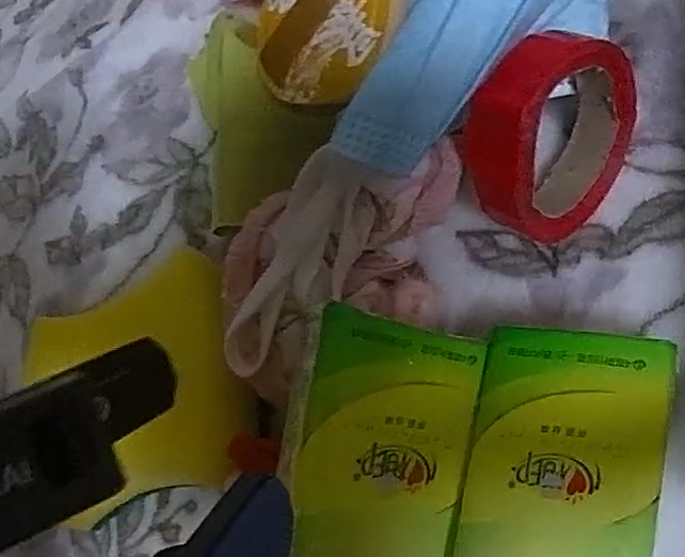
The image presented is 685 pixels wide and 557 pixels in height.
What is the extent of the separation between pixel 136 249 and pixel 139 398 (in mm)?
125

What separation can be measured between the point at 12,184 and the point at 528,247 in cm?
29.5

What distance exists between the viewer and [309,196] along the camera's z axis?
16.7 cm

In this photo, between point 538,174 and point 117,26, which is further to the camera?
point 117,26

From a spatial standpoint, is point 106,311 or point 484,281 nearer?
point 484,281

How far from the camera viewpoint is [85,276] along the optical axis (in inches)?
10.84

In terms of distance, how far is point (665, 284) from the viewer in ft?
0.54

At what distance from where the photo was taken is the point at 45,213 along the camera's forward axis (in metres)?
0.31

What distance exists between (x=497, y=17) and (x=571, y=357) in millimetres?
84

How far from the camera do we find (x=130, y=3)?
13.85 inches

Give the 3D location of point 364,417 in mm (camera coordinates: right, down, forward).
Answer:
(4, 31, 147)

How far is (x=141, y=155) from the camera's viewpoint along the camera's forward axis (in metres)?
0.29

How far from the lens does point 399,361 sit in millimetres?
151

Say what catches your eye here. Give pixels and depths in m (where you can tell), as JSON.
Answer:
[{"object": "red tape roll", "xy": [552, 134]}, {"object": "blue face mask", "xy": [482, 13], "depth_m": 0.146}]

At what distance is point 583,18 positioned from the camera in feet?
0.54

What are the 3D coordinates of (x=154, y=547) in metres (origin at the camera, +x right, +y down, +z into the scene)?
(-0.072, 0.091, 0.213)

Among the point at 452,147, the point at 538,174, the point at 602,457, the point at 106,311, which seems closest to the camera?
the point at 602,457

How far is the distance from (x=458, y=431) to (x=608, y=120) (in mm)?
97
